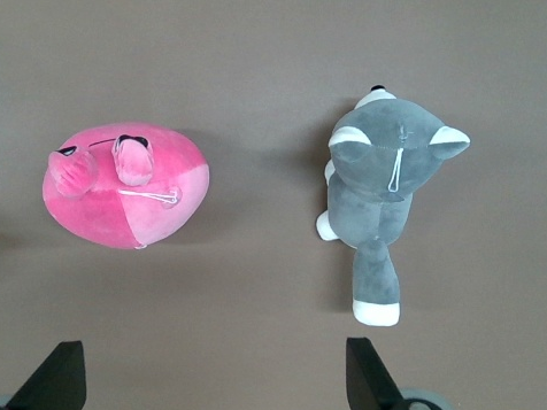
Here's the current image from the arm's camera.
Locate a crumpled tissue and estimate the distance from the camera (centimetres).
not in the image

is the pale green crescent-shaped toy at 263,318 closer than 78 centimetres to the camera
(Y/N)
no pale green crescent-shaped toy in view

At what distance from the camera does pixel 452,386 appear? No need to be exact.
65 centimetres

